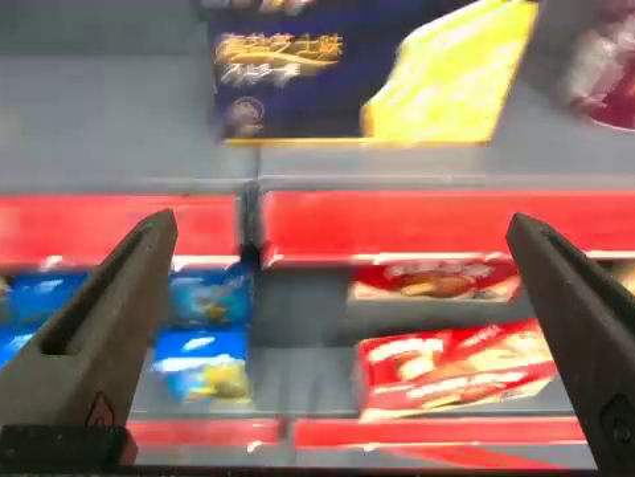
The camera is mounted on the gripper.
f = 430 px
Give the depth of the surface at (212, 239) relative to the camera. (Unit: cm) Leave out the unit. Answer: 24.5
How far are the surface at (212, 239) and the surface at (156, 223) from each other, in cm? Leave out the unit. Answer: 14.1
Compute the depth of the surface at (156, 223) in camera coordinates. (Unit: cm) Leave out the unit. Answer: 10.5
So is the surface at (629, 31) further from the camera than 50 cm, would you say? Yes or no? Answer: No.
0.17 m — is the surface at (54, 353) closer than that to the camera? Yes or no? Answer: Yes.
